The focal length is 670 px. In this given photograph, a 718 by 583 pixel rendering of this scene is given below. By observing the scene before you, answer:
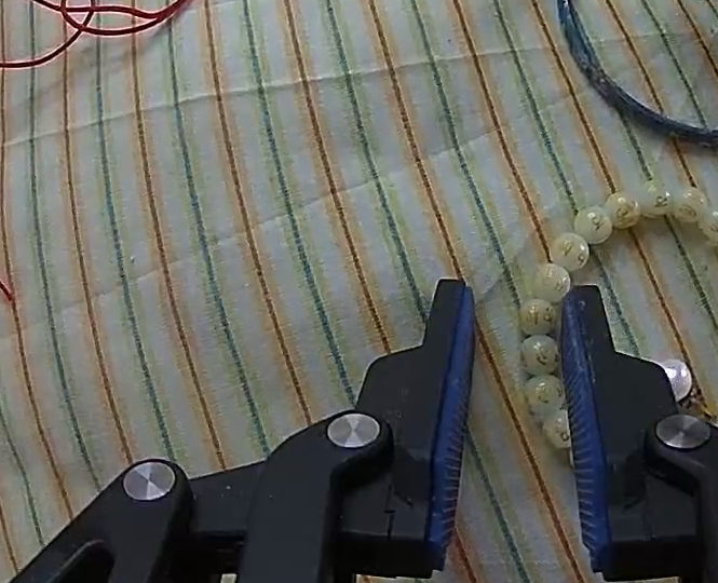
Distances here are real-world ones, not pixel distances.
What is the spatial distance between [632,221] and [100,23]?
0.424 feet

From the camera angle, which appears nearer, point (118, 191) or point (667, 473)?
point (667, 473)

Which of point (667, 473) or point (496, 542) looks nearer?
point (667, 473)

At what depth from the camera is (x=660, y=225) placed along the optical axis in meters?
0.129

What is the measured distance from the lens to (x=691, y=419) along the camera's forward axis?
75 millimetres

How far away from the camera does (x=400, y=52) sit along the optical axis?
13.7 centimetres

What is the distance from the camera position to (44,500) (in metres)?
0.125

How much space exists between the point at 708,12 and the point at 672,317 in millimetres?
79

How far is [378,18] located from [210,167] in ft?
0.163

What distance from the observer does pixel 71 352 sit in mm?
129

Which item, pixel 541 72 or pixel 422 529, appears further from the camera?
pixel 541 72

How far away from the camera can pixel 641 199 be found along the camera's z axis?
0.128 m

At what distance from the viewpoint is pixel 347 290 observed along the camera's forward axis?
12.9 cm

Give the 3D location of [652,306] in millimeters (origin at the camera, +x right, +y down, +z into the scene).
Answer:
(59, 5, 126)

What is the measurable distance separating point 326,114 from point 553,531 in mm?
95

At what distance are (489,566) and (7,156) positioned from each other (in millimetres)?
132

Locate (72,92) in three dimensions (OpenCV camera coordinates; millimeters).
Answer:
(-68, -41, 139)

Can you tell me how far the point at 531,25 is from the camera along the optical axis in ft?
0.454

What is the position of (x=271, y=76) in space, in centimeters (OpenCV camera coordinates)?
(-2.0, -4.5, 13.7)

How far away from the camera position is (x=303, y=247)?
131 millimetres

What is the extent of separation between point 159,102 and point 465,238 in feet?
0.236
